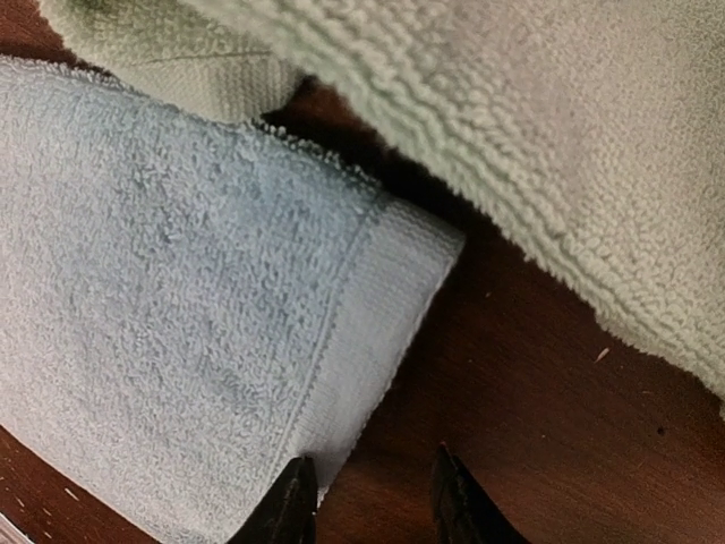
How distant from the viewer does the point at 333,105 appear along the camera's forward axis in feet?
0.236

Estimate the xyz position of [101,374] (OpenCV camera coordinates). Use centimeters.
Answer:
(-8.0, 3.2, 9.4)

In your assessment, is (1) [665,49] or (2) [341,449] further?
(2) [341,449]

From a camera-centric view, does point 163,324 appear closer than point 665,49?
No

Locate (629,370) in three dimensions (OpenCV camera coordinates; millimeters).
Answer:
(69, 26, 83)

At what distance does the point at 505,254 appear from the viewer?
0.255 ft

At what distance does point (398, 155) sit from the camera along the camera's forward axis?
0.074 meters

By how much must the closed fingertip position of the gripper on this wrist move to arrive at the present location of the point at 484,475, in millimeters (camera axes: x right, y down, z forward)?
(32, 4, 4)

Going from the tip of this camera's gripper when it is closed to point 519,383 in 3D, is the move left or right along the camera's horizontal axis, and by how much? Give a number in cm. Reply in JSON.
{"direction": "right", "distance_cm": 3.5}

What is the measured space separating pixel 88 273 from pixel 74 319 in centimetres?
1.8

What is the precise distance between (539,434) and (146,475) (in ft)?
0.414

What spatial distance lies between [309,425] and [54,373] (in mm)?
91

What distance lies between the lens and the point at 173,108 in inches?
2.71

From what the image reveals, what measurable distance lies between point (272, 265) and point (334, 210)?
18 millimetres

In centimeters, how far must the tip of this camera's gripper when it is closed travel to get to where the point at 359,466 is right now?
0.8

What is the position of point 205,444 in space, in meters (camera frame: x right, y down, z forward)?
(-0.047, 0.050, 0.096)

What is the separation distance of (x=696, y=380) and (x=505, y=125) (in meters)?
0.106

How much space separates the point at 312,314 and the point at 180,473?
7.7 centimetres

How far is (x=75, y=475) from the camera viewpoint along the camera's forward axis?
112 mm

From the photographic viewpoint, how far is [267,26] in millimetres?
30

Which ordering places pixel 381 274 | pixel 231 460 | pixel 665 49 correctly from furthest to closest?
1. pixel 231 460
2. pixel 381 274
3. pixel 665 49

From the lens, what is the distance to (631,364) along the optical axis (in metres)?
0.082

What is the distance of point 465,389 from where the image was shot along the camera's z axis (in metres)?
0.088

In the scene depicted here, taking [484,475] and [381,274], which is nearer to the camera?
[381,274]

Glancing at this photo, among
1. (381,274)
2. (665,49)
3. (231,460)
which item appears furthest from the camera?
(231,460)

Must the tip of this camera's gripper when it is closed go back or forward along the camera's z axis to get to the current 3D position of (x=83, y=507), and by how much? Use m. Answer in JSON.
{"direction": "forward", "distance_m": 0.041}

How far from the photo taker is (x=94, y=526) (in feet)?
0.454
